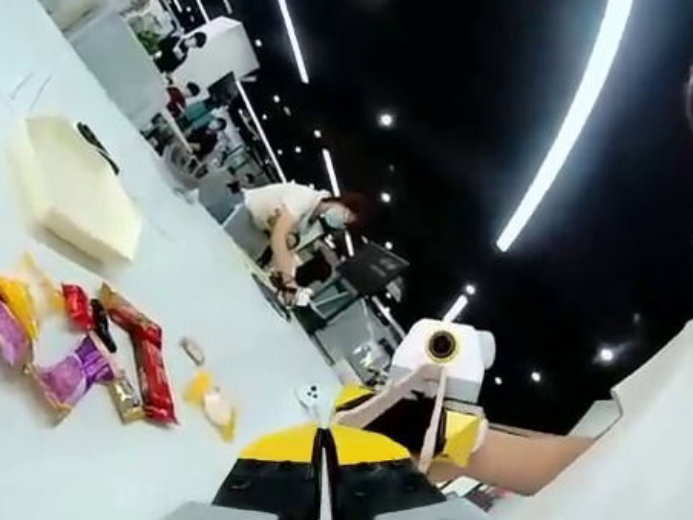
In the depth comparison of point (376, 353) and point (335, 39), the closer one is point (335, 39).
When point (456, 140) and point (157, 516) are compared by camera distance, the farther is point (456, 140).
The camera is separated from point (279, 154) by 5.6 m.
